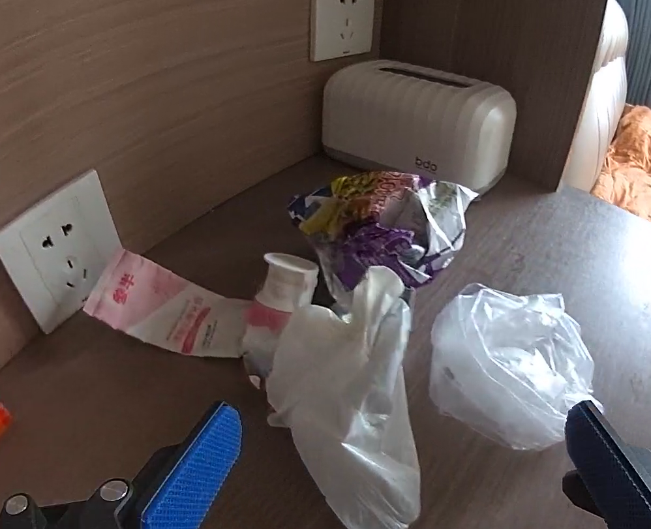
range to the white tissue box located at <417, 123> = 0.307 m
less depth (the surface at <314, 83> vs the small white bottle located at <280, 299>) = The small white bottle located at <280, 299>
camera depth of the white plastic bag located at <351, 417> = 0.147 m
the surface at <522, 378> depth estimate = 0.150 m
extra depth of the wall socket located at <342, 19> over the surface at <288, 308> = 0.125 m
